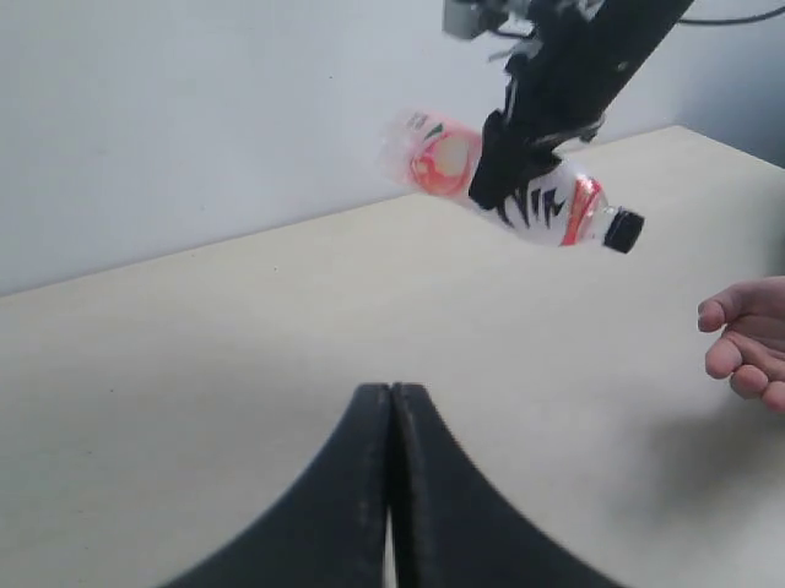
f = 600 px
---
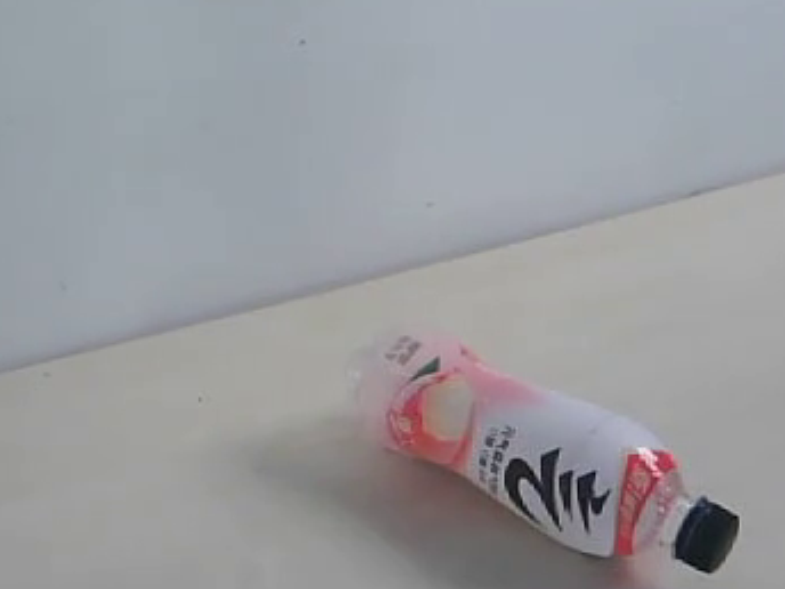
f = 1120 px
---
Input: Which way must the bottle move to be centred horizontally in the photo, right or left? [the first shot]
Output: left
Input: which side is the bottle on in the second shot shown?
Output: right
